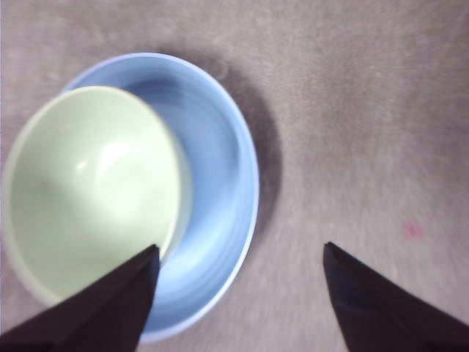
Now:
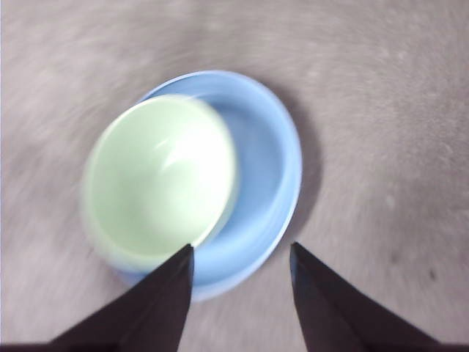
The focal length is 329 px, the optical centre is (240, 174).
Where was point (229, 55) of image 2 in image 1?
out of view
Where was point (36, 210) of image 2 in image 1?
out of view
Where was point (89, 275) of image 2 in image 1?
out of view
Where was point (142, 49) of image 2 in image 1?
out of view
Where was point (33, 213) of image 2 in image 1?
out of view
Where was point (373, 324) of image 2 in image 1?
on the gripper
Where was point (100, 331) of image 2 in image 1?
on the gripper
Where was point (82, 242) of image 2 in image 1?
out of view
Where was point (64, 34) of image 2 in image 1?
out of view
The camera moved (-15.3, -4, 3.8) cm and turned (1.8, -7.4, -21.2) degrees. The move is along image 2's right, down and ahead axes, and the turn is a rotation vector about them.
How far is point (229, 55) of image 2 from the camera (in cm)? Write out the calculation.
Match in image 1: out of view, so can't triangulate
Estimated depth ≈ 33.2 cm
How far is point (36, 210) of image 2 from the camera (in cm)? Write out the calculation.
Match in image 1: out of view, so can't triangulate
Estimated depth ≈ 37.9 cm
